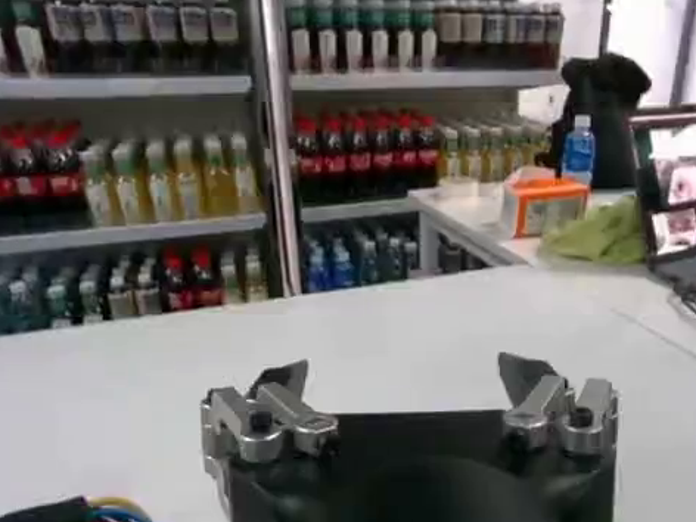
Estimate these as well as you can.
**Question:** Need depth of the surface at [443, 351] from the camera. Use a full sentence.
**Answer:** The surface at [443, 351] lies at roughly 0.523 metres from the camera.

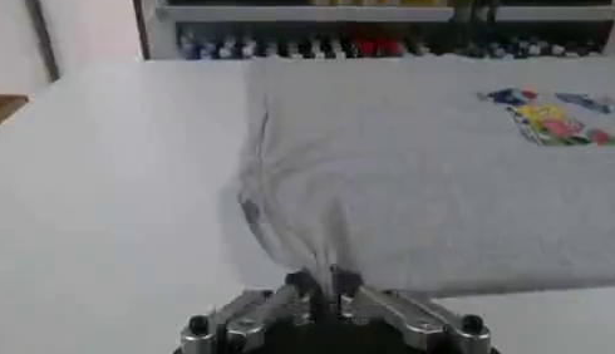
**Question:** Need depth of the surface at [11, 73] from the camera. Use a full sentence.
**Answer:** The surface at [11, 73] lies at roughly 1.873 metres from the camera.

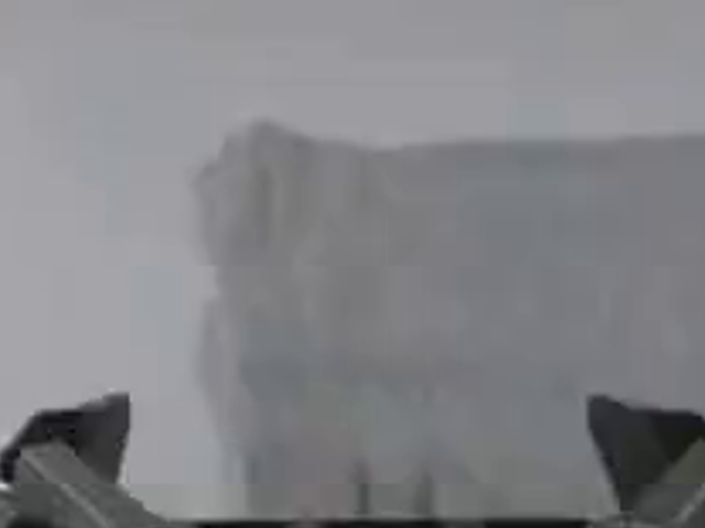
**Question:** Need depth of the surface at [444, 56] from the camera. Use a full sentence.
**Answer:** The surface at [444, 56] lies at roughly 0.507 metres from the camera.

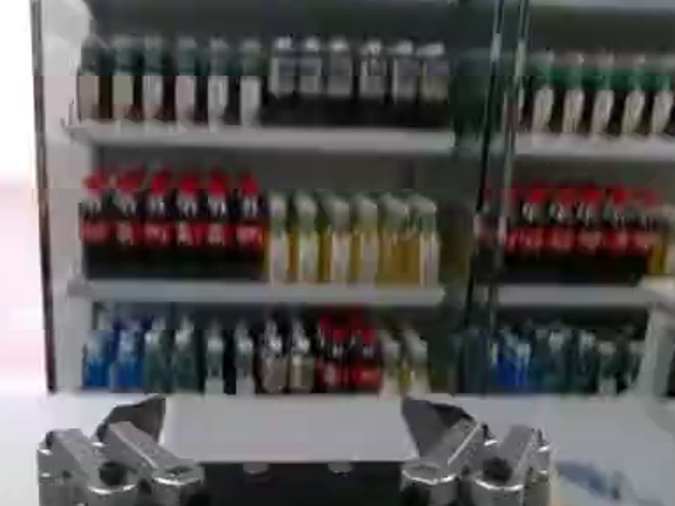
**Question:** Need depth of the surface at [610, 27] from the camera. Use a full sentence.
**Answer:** The surface at [610, 27] lies at roughly 1.667 metres from the camera.

